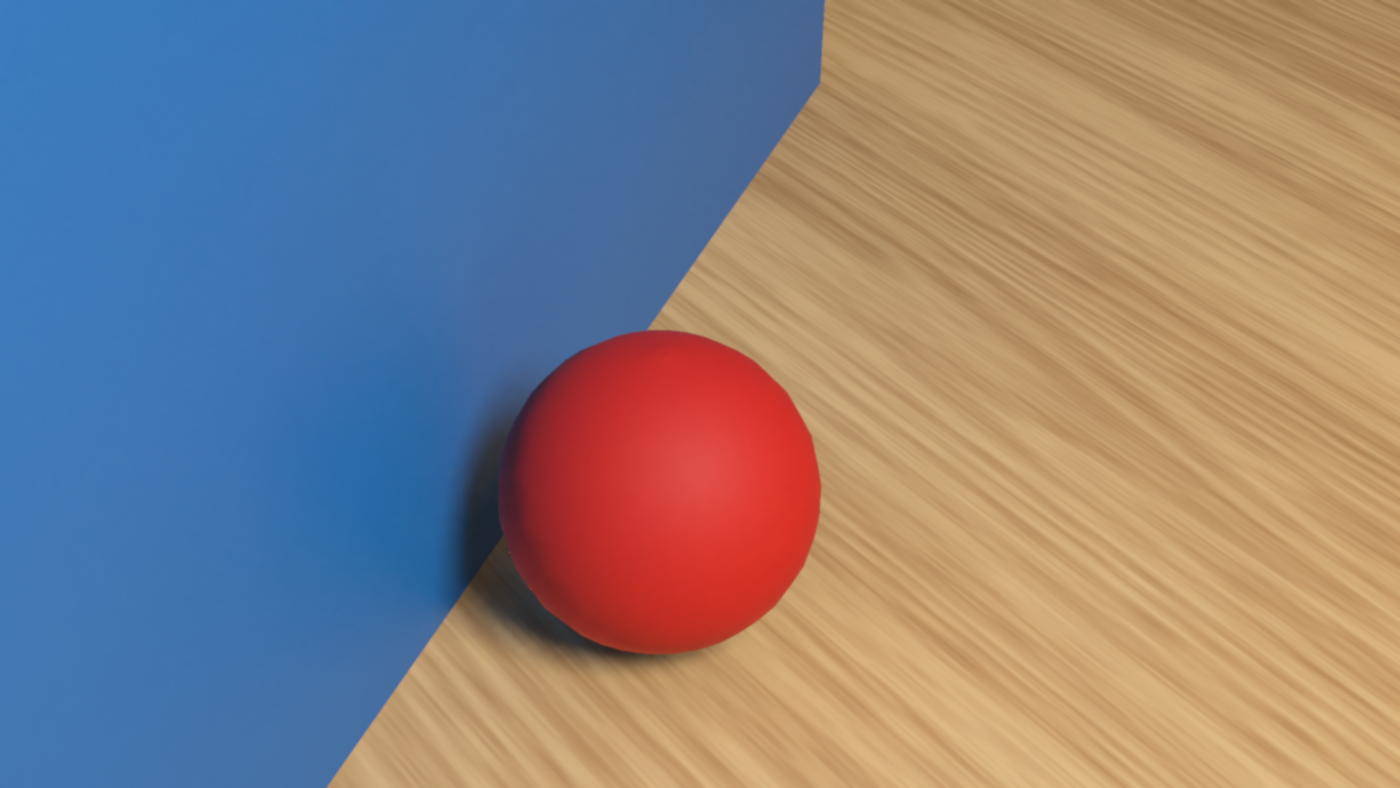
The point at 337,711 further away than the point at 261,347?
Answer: Yep.
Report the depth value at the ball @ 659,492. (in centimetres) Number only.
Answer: 34.0
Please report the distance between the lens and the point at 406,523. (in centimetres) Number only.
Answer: 35.3
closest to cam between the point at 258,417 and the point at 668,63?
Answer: point at 258,417
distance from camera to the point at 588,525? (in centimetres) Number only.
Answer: 34.3
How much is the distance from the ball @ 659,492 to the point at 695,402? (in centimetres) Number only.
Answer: 1.5
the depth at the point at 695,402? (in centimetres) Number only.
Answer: 34.5
